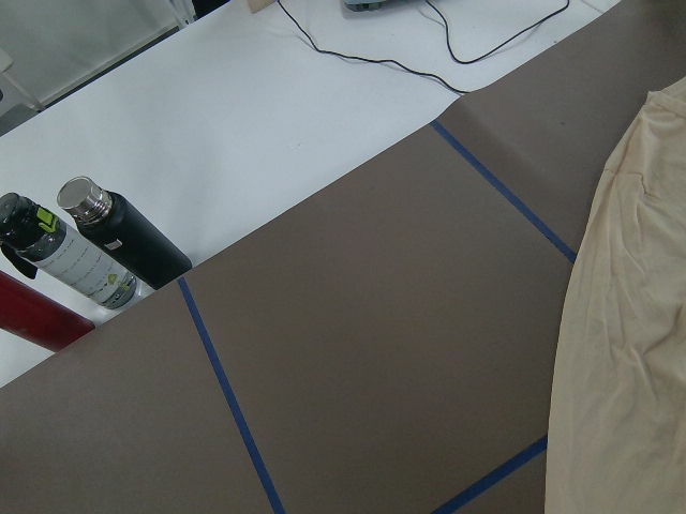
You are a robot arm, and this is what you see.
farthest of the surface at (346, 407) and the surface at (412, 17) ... the surface at (412, 17)
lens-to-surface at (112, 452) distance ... 0.561m
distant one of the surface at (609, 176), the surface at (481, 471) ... the surface at (609, 176)
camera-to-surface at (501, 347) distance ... 0.517m
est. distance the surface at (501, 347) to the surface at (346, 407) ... 0.172m
